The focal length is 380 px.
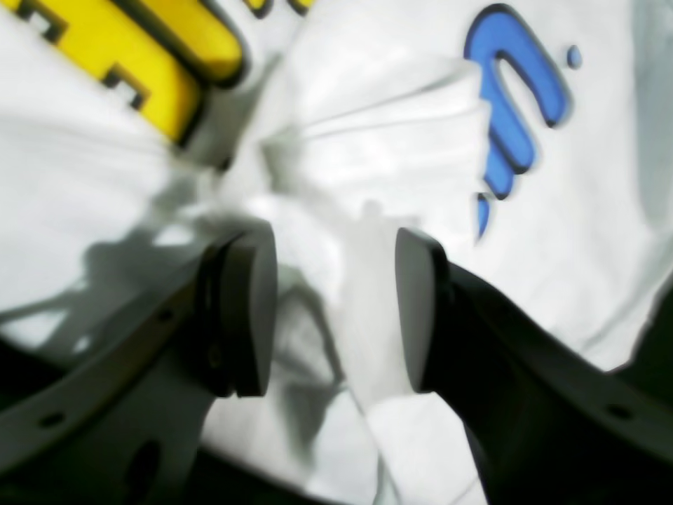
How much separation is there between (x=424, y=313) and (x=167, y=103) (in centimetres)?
9.4

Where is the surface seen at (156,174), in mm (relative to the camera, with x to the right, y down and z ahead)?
(-48, -21, 102)

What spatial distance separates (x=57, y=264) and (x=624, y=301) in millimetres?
267

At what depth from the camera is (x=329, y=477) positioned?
167mm

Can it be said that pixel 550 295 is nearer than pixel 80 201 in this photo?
No

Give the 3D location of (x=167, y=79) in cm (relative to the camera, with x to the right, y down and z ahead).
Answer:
(-4.9, -5.0, 11.1)

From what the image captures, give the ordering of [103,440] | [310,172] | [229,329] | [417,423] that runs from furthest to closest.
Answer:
[417,423], [310,172], [229,329], [103,440]

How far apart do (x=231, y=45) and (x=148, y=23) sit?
23mm

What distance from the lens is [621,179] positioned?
210 mm

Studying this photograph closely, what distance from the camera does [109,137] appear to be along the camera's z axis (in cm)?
10.7

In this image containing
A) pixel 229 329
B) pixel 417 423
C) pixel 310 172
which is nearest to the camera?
pixel 229 329

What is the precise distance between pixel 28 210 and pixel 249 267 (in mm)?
62

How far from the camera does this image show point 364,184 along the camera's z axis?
122mm

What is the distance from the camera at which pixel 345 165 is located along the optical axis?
118 millimetres

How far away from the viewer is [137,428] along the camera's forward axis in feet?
0.202

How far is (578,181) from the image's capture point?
196 millimetres

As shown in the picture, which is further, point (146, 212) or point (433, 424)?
point (433, 424)

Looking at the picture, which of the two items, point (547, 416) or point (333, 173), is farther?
point (333, 173)

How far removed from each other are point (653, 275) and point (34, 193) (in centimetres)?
29.3

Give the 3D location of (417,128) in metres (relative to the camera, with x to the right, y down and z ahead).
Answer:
(0.026, -0.040, 0.125)

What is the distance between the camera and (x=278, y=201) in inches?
4.50

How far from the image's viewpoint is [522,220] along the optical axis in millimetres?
184

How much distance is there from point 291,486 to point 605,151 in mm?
223
